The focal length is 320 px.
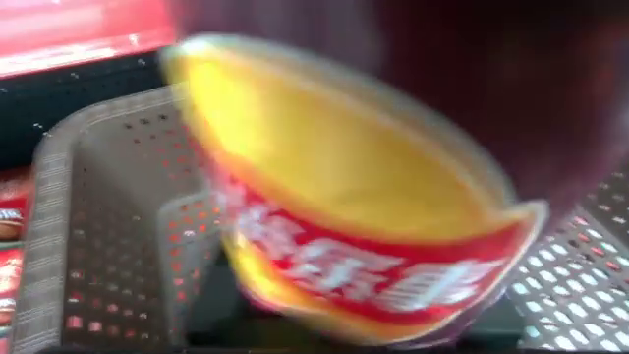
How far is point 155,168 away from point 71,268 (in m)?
0.10

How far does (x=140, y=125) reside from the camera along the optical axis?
221 millimetres

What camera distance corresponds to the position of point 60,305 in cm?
14.2

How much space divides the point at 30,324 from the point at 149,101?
142 millimetres

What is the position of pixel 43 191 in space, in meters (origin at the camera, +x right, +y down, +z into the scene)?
(-0.146, 0.008, 0.173)

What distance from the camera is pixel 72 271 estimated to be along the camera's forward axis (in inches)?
6.10

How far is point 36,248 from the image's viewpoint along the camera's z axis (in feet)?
0.51

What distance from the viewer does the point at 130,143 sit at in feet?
0.73

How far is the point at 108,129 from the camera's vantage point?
0.21 m

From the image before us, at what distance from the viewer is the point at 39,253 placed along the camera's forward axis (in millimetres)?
153

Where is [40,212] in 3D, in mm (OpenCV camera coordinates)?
(-142, 19, 166)

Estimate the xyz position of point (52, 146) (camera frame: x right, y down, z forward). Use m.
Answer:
(-0.155, -0.018, 0.190)

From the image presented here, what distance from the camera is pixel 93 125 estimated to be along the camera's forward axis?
205 millimetres

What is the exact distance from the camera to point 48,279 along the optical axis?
0.15 meters

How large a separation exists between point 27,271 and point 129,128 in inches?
4.12
